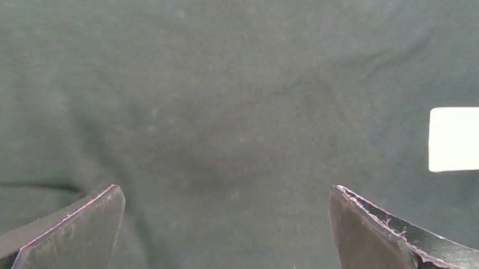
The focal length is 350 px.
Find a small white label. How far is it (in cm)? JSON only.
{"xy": [458, 139], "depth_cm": 28.1}
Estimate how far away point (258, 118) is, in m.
0.240
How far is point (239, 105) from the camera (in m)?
0.236
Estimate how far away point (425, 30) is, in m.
0.265
